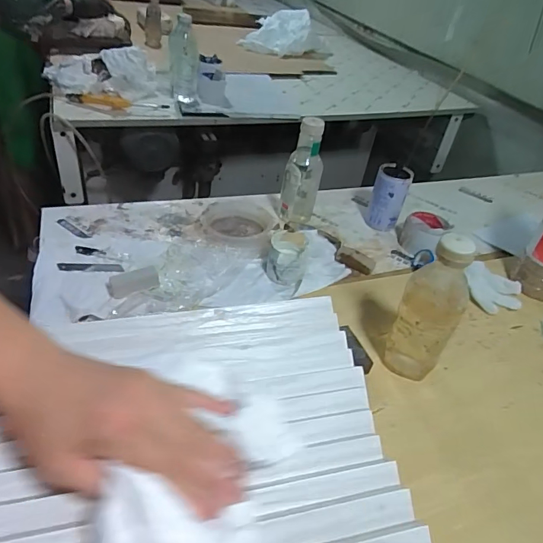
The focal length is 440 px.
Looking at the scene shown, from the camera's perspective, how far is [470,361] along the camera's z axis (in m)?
0.637

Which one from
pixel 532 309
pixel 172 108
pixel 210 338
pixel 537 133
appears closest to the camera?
pixel 210 338

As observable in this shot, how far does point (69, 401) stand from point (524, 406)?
0.570 meters

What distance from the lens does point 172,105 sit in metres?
1.179

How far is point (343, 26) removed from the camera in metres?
2.193

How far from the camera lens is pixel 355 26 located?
208.9 cm

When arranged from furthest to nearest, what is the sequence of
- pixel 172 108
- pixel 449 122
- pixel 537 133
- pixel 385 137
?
pixel 385 137 > pixel 449 122 > pixel 537 133 > pixel 172 108

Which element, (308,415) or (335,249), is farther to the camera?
(335,249)

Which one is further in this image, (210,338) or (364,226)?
(364,226)

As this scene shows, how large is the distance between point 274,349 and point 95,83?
1132mm

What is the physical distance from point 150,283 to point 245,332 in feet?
1.011

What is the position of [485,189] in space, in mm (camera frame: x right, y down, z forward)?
(536, -205, 1102)

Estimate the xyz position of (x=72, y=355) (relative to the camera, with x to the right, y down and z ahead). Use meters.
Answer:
(-0.133, 0.056, 0.292)

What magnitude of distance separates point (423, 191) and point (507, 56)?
34.60 inches

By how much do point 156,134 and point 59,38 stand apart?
580mm

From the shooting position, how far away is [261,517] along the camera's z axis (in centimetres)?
28.4

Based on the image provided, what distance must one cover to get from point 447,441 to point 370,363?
127mm

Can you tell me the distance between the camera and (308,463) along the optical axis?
31.4 cm

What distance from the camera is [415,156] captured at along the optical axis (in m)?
1.722

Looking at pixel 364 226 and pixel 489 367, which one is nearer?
pixel 489 367

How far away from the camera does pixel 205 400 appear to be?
1.014 feet

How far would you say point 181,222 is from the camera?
2.698 ft

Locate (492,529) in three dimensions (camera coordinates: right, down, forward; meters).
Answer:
(0.229, 0.267, 0.465)
